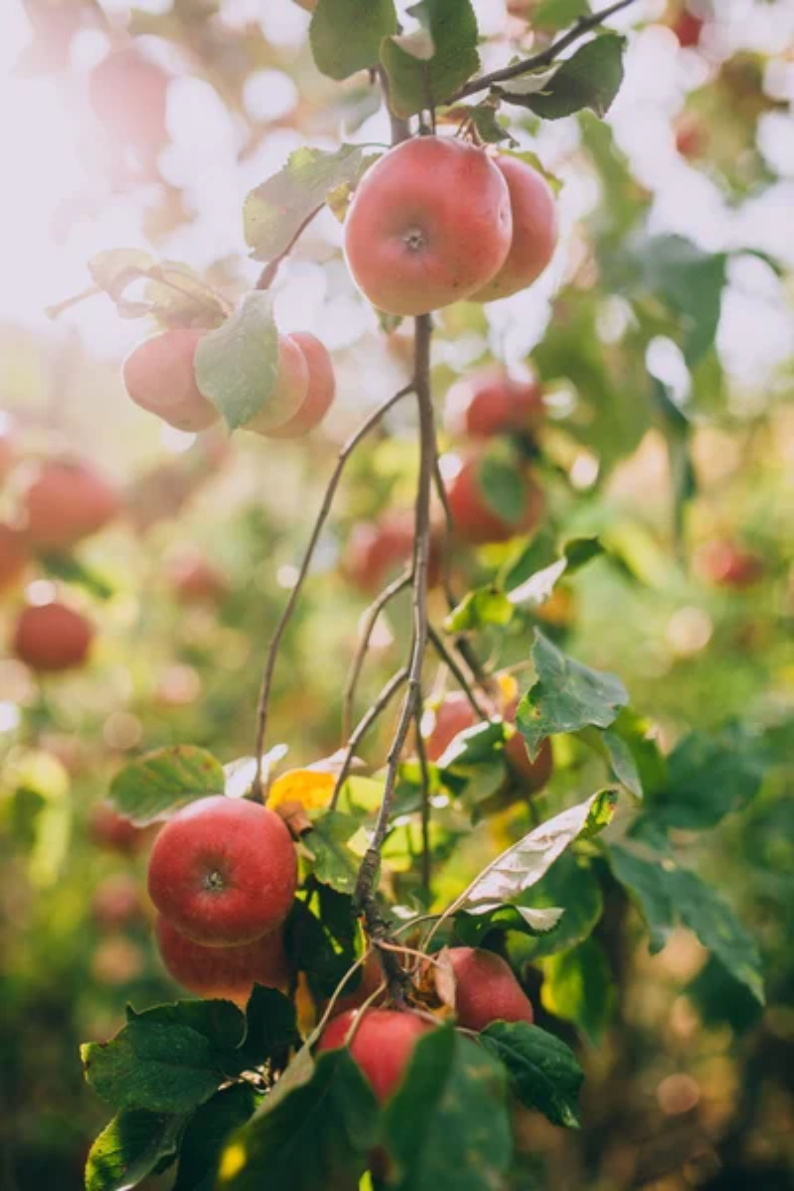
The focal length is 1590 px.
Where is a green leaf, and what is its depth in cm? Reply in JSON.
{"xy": [538, 850], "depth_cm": 63.7}
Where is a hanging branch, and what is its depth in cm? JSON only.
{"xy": [304, 572], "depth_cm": 73.6}
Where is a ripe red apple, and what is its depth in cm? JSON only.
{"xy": [427, 225], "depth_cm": 65.7}
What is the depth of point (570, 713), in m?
0.675
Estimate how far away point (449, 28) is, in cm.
65.1
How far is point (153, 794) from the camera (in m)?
0.754
